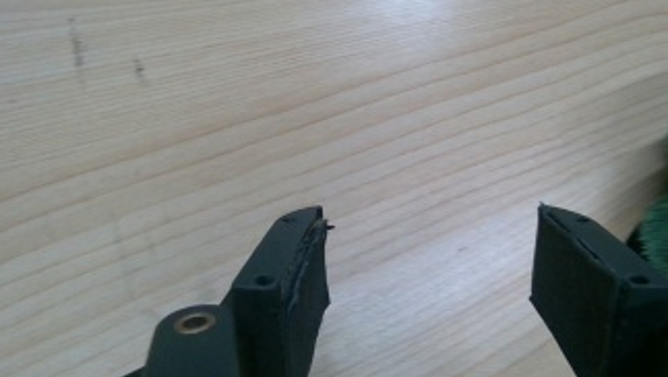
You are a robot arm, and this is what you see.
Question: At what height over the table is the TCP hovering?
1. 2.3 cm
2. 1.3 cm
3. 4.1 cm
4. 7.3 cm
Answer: 3

